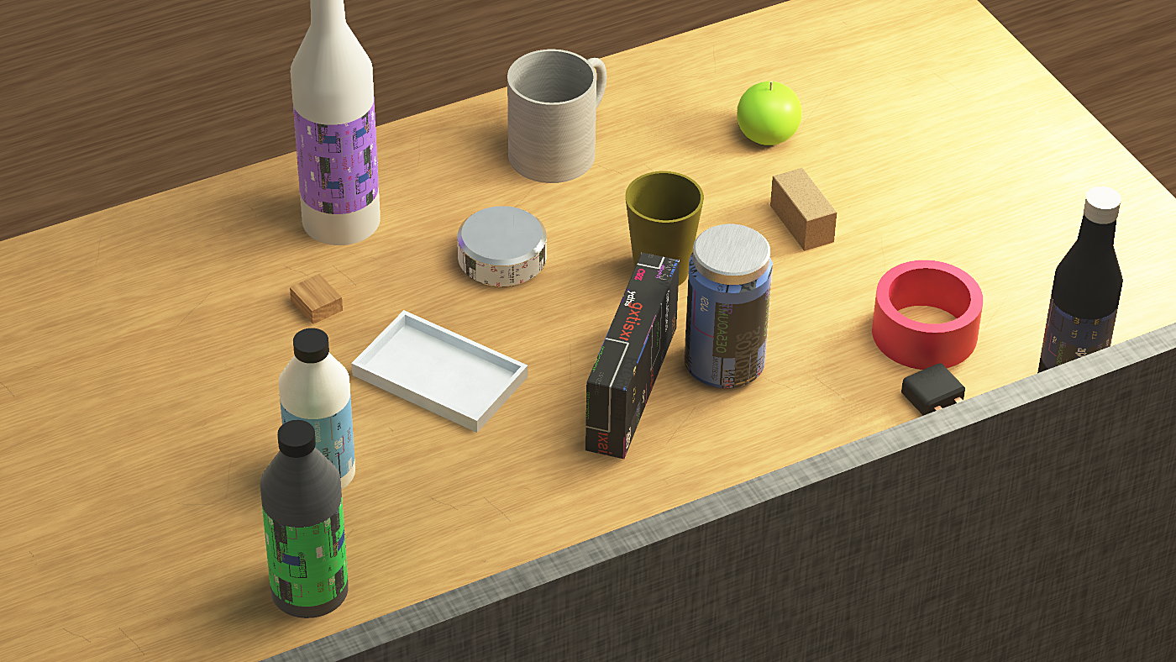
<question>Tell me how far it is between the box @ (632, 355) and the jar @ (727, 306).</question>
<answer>0.10 m</answer>
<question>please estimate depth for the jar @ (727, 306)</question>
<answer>2.46 m</answer>
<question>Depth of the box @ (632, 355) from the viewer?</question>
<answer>2.44 m</answer>
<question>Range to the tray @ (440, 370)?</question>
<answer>2.55 m</answer>
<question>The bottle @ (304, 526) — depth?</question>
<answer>2.26 m</answer>
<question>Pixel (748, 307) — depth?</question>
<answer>2.47 m</answer>
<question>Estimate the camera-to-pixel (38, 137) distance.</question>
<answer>4.09 m</answer>
